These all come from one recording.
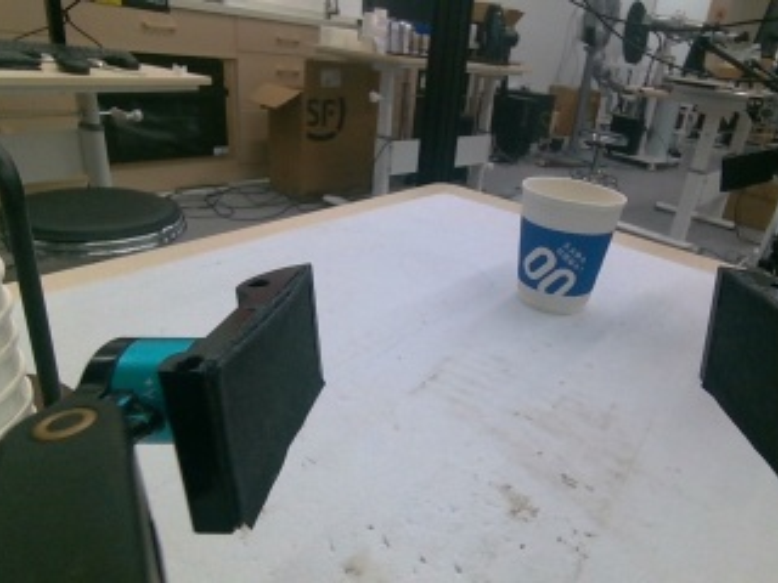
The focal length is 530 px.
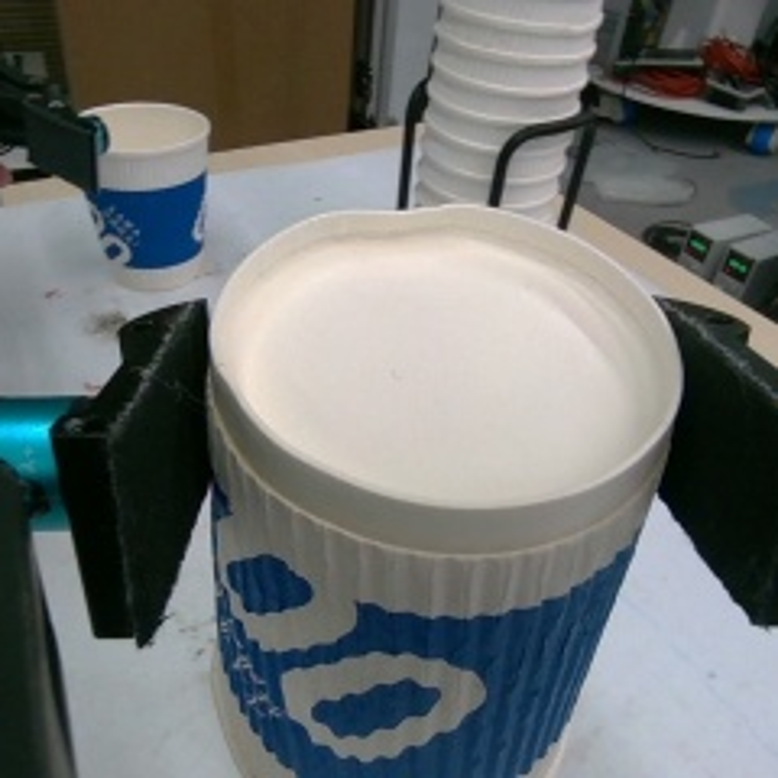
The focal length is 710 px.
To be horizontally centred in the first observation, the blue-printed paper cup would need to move left.
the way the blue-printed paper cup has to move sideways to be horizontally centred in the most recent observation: right.
